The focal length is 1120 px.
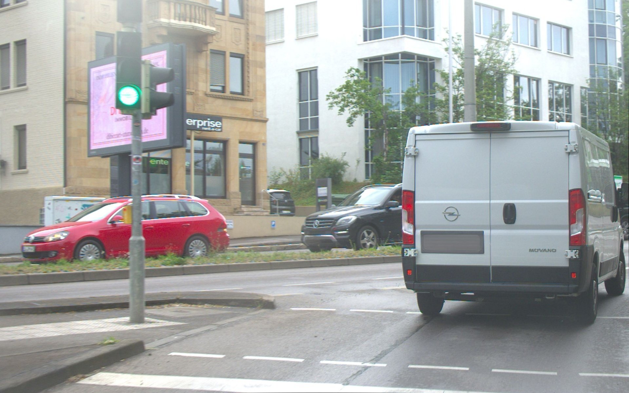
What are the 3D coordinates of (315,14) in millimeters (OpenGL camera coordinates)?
(155, 9336, -59106)

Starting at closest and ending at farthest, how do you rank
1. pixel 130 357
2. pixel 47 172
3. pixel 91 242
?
pixel 130 357, pixel 91 242, pixel 47 172

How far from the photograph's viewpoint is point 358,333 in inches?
442

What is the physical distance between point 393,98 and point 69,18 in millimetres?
19788

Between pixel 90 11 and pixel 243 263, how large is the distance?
75.9ft

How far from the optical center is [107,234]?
73.1 ft

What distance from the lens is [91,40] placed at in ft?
136

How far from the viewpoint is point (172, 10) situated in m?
43.3

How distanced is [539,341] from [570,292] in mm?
597

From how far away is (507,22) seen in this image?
6112cm

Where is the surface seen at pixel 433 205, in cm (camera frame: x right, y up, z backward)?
(129, -14, -1192)

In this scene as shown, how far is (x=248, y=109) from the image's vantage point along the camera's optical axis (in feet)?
155

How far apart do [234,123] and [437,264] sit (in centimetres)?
3503

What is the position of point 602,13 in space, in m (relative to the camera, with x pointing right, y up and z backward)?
(17.91, 10.99, -69.36)

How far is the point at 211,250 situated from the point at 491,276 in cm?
1275

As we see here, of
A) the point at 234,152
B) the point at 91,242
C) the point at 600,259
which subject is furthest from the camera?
the point at 234,152

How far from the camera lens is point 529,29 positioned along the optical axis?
204 feet

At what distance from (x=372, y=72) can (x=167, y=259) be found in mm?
34022

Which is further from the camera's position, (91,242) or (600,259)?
(91,242)

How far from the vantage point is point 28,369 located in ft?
26.4

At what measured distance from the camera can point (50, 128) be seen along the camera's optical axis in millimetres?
42388

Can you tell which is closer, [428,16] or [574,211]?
[574,211]

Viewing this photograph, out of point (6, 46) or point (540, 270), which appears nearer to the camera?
point (540, 270)
